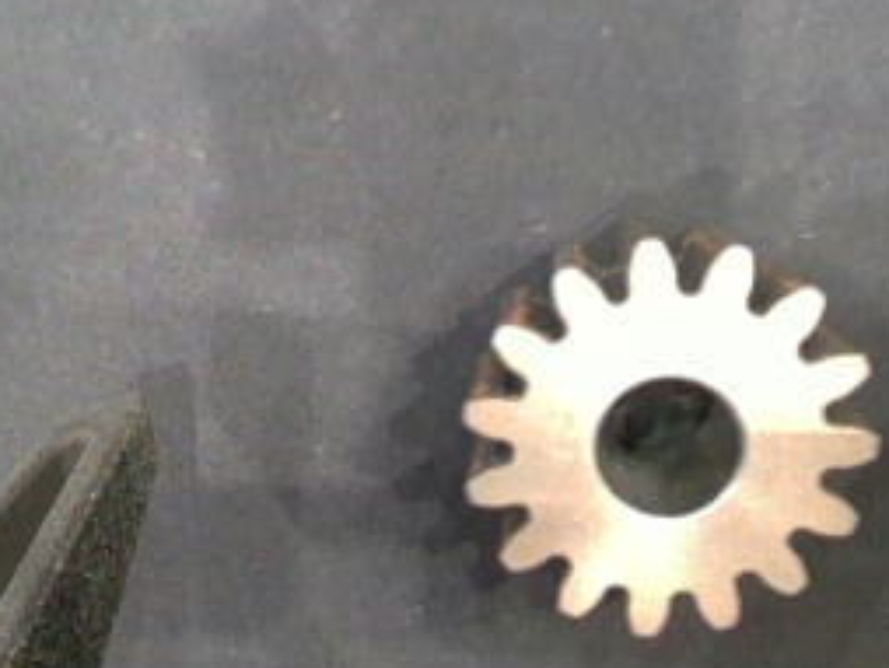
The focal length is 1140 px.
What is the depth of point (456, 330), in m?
0.137
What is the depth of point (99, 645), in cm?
11.1
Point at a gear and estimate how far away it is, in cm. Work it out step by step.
Position in the image: (666, 358)
Endpoints: (492, 444), (863, 427)
Size in the image = √((863 − 492)² + (444 − 427)²) = 371 px
Physical size ≈ 3.8 cm
Distance from the camera = focal length × physical size / size in the image = 1140 × 3.8 / 371 = 11.7 cm
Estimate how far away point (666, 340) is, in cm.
11.2
